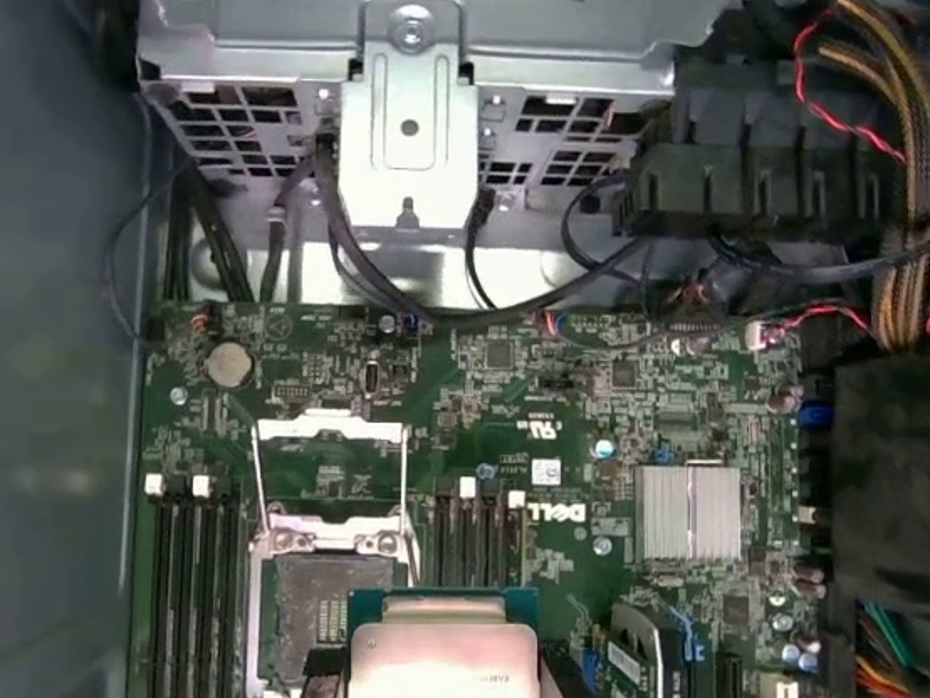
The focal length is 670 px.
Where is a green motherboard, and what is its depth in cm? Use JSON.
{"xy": [585, 463], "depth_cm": 30.4}
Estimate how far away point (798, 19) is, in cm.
22.6
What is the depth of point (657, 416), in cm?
30.6
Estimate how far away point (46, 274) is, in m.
0.216
